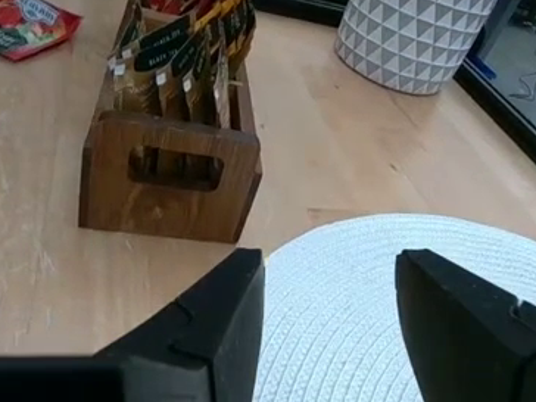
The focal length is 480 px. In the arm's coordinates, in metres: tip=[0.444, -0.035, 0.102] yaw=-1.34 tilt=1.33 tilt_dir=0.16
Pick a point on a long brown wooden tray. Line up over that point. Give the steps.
Long brown wooden tray: pixel (171, 162)
Going straight down, the gripper lands: below the image
Gap right in the image ≈ -0.049 m
Gap up in the image ≈ 0.103 m
Image right, in the arm's axes = (cos(yaw), sin(yaw)) = (cos(-1.34), sin(-1.34)) = (0.229, -0.973)
Image up, in the arm's axes = (-sin(yaw), cos(yaw)) = (0.973, 0.229)
Move = gap right · image right + gap up · image up = -0.049 · (0.229, -0.973) + 0.103 · (0.973, 0.229) = (0.089, 0.071) m
Goal = tip + move = (0.444, -0.035) + (0.089, 0.071) = (0.533, 0.036) m
Length of the move = √(0.089² + 0.071²) = 0.114 m
Lined up before the move (within 0.02 m)? 0.114 ≥ 0.02, so no
